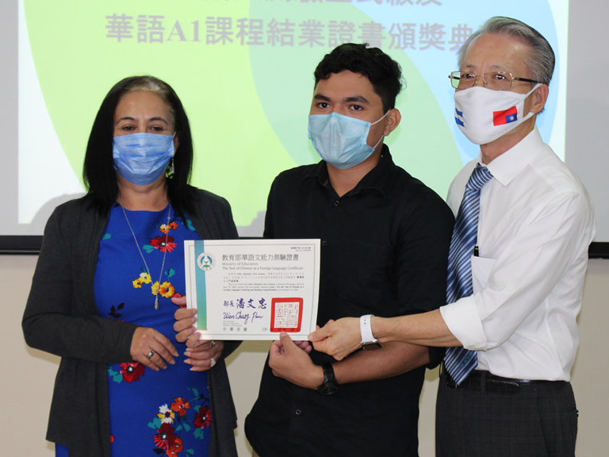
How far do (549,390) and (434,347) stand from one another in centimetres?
31

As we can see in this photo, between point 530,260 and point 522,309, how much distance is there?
12 cm

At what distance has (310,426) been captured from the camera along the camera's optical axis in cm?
169

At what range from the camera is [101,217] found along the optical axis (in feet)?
6.09

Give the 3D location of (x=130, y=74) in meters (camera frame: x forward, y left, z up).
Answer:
(2.97, 0.83, 0.74)

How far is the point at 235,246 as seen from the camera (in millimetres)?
1620

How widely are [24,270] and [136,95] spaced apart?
161cm

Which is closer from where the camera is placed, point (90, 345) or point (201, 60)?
point (90, 345)

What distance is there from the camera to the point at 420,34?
117 inches

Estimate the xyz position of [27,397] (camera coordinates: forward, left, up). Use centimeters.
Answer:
(314, 139, -85)

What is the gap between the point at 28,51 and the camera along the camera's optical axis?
2969 mm

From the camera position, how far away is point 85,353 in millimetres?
1734

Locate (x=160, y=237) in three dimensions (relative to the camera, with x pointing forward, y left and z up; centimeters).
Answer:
(187, 43, -3)

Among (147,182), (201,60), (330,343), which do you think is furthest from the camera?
(201,60)

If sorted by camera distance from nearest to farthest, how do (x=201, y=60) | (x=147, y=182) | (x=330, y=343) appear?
(x=330, y=343)
(x=147, y=182)
(x=201, y=60)

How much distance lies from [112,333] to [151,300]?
0.15 meters

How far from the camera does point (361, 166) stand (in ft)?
5.85

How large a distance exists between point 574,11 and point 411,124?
3.34 feet

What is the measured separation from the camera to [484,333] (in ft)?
4.96

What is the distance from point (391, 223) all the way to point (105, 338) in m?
0.85

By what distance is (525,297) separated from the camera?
1511 millimetres

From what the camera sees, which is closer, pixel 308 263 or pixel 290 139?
pixel 308 263
